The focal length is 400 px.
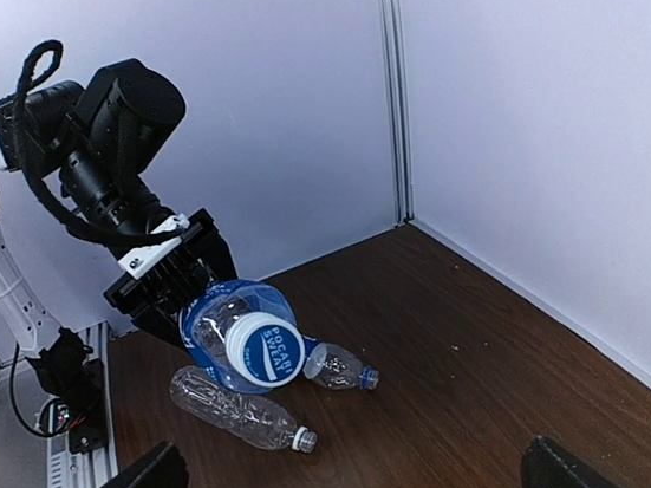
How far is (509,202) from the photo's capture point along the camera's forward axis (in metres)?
0.643

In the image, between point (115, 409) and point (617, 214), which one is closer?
point (617, 214)

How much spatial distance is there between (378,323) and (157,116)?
493 mm

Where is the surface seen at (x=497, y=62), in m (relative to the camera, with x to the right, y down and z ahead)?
(0.272, -0.294, 0.556)

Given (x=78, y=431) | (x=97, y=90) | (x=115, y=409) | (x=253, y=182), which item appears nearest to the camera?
(x=97, y=90)

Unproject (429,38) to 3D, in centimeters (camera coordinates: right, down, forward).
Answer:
(19.2, -39.2, 67.6)

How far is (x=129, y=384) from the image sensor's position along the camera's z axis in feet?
1.927

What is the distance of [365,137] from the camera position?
840mm

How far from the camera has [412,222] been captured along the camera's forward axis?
919mm

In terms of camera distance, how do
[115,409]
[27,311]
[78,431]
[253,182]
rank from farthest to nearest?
[253,182] > [115,409] > [78,431] > [27,311]

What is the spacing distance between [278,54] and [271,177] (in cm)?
23.9

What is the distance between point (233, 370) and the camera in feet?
0.624

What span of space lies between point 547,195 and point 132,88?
1.895 feet

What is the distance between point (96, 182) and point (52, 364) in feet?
1.172

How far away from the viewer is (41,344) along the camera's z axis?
1.478 ft

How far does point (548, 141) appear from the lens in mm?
523

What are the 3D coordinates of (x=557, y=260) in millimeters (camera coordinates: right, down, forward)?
(377, 25, 579)

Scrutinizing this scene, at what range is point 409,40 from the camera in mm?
731

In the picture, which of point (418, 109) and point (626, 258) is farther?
point (418, 109)

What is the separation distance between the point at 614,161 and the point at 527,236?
0.739 ft

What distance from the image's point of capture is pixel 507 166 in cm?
61.9

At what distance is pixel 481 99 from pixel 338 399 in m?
0.534

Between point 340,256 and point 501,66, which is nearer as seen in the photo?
point 501,66
